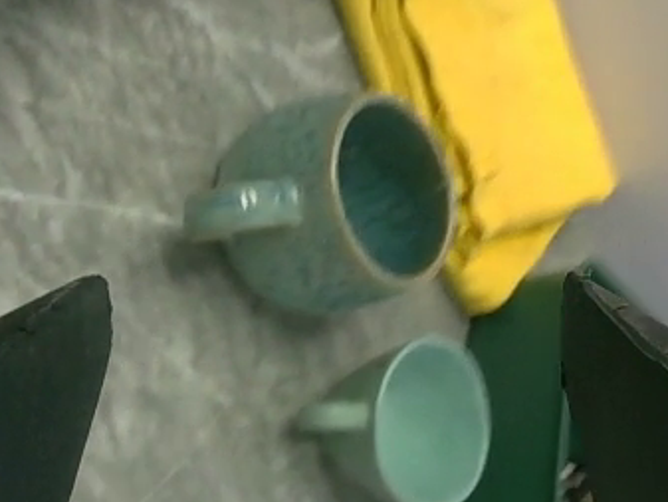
Camera-wise, point column 480, row 197 or point column 419, row 157, which is closer?
Answer: Point column 419, row 157
Point column 500, row 477 or point column 665, row 439, farther from camera?
Answer: Point column 500, row 477
Determine whether point column 387, row 308 is positioned at a distance of less than 77 cm from the camera.
Answer: Yes
How much farther into the scene does point column 445, row 328 lie than point column 238, row 165? A rough figure will do.
Answer: Approx. 16 cm
how far point column 480, row 197 from point column 238, row 165
A rough figure will do.
Answer: Approx. 20 cm
